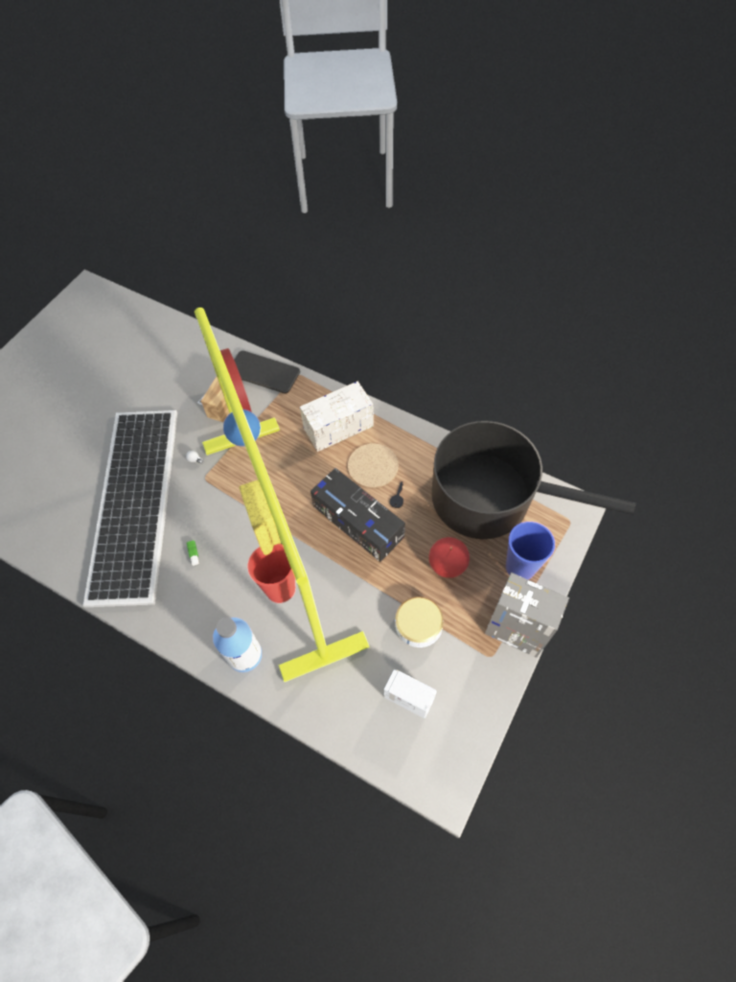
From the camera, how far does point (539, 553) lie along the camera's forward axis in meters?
1.241

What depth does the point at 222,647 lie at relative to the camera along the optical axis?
42.81 inches

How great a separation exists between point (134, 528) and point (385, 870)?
114.7 centimetres

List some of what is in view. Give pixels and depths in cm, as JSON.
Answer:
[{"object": "pot", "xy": [495, 480], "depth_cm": 136.2}]

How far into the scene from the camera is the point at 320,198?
3.061 metres

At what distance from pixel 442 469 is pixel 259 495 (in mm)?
515

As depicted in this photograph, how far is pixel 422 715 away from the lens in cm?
113.8

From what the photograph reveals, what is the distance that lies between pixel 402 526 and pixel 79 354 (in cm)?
87.4

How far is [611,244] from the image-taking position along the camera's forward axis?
113.47 inches

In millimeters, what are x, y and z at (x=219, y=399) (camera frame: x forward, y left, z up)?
(1409, 309, 191)

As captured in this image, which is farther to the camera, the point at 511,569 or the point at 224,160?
the point at 224,160

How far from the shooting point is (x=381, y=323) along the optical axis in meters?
2.693

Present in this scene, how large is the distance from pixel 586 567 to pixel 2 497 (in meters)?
1.669

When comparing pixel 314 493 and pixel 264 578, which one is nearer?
pixel 264 578

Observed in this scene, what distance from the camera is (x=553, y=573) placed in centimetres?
126.9

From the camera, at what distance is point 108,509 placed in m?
1.336

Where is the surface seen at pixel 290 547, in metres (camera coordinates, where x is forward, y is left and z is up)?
(0.888, 0.101, -0.074)

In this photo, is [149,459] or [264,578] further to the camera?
[149,459]
